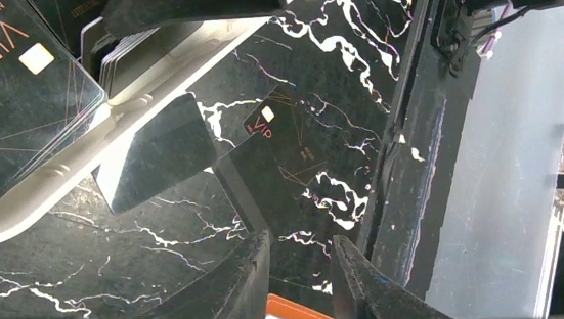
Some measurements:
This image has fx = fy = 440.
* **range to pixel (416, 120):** 0.503 m.
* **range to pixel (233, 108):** 0.341 m.
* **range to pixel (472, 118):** 0.589 m.
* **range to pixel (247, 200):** 0.348 m.
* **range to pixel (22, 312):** 0.248 m.
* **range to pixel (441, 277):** 0.542 m.
